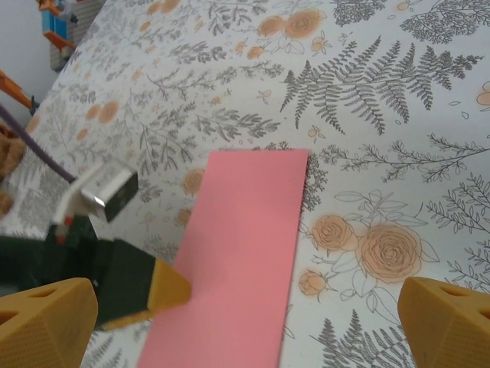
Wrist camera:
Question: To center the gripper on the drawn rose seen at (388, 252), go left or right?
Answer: Right

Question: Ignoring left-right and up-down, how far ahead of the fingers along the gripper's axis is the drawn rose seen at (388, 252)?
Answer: ~9.2 cm

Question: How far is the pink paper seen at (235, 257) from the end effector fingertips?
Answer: ~15.6 cm

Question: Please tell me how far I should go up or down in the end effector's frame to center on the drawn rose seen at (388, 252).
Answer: 5.9 cm down

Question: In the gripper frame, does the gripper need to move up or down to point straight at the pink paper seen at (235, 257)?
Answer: Down

